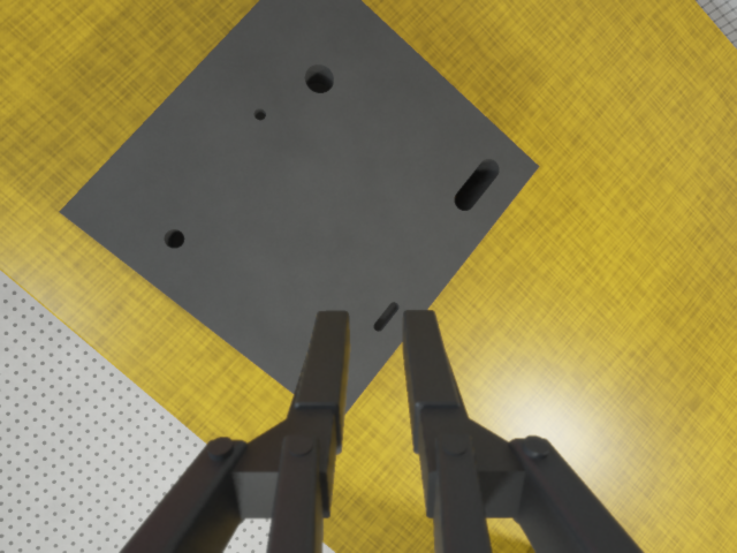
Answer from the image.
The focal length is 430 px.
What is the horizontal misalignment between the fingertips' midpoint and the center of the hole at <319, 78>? roughly 14 centimeters
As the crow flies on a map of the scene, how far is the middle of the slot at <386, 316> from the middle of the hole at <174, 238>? roughly 13 centimeters
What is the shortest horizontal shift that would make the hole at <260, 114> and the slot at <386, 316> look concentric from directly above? roughly 14 centimeters
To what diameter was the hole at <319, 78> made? roughly 2 centimeters
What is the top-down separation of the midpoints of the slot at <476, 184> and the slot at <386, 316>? roughly 10 centimeters
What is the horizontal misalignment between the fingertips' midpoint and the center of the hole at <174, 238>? roughly 10 centimeters
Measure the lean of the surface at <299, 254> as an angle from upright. roughly 90 deg
